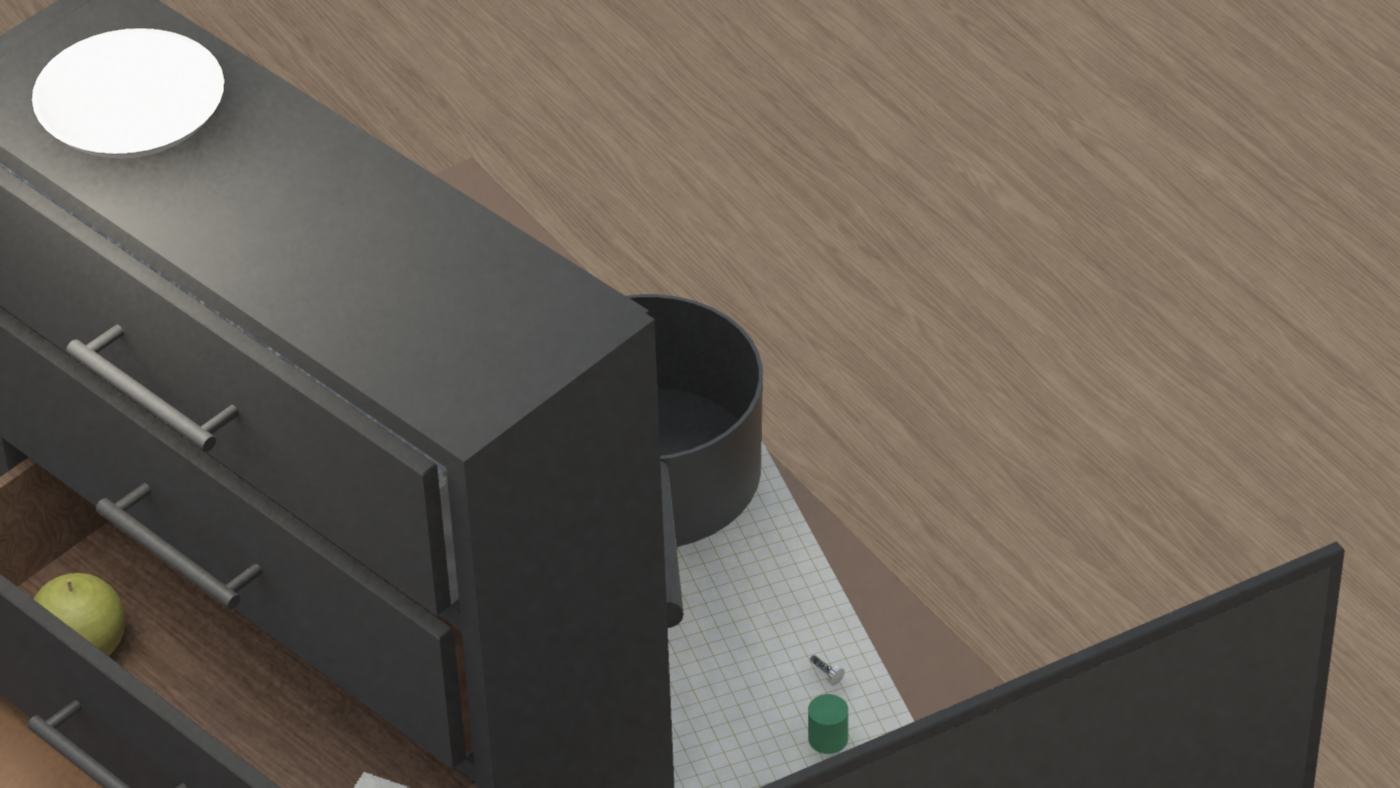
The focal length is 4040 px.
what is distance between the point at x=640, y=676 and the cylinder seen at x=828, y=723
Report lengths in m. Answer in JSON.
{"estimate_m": 0.18}
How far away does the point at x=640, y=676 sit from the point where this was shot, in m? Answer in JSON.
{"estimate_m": 2.62}
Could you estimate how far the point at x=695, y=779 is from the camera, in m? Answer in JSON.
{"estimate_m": 2.74}
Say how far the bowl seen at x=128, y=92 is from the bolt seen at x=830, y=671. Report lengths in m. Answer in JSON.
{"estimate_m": 0.63}
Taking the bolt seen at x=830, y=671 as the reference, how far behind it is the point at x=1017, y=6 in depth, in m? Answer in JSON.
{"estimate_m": 1.70}
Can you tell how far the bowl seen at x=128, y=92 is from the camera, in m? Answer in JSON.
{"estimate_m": 2.57}
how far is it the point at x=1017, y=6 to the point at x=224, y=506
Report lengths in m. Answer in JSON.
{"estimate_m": 2.09}
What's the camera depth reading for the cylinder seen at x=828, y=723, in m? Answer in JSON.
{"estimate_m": 2.73}
